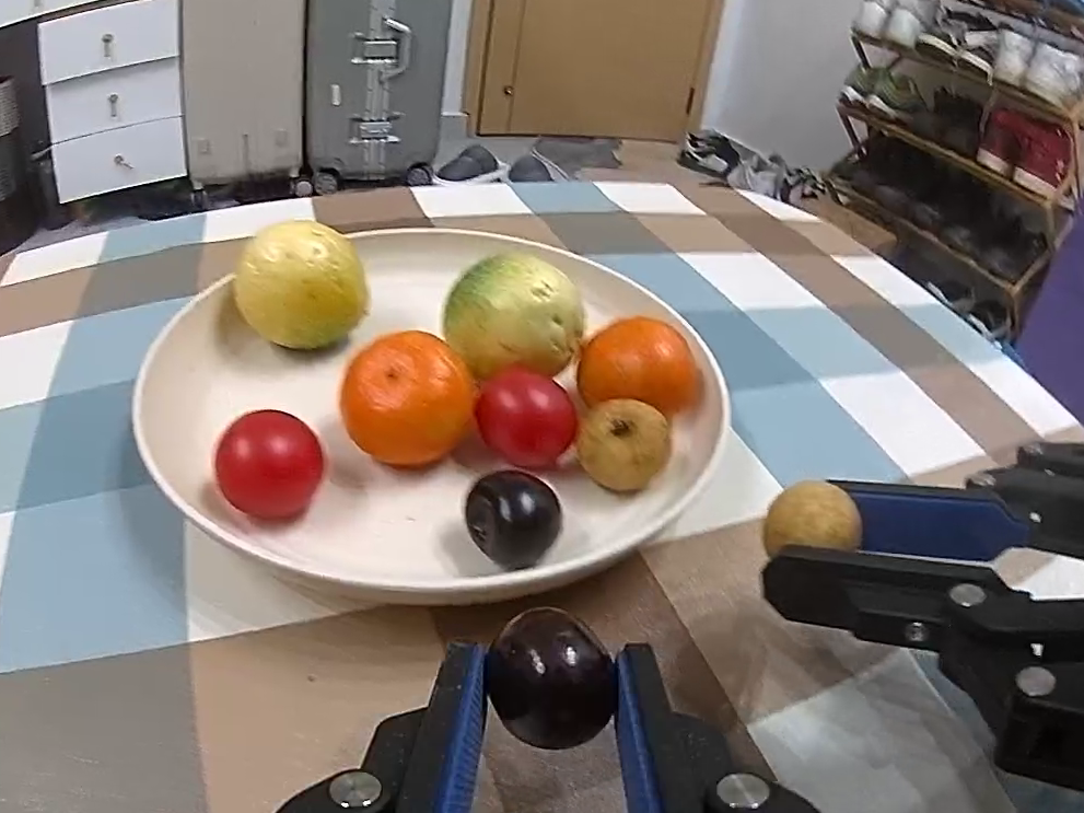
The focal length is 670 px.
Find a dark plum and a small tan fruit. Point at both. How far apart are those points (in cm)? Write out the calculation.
Dark plum: pixel (549, 703), depth ≈ 11.3 cm
Small tan fruit: pixel (624, 445), depth ≈ 19.6 cm
Difference in the image plane ≈ 5.4 cm
Depth difference = 19.6 - 11.3 = 8.3 cm
Straight-line distance = √(difference in the image plane² + depth difference²) = √(5.4² + 8.3²) = 9.9 cm
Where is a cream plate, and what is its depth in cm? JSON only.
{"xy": [372, 539], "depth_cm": 18.5}
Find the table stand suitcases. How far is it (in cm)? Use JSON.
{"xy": [315, 42], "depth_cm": 124.3}
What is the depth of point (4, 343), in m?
0.239
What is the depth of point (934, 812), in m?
0.144
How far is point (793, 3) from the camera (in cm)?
168.6
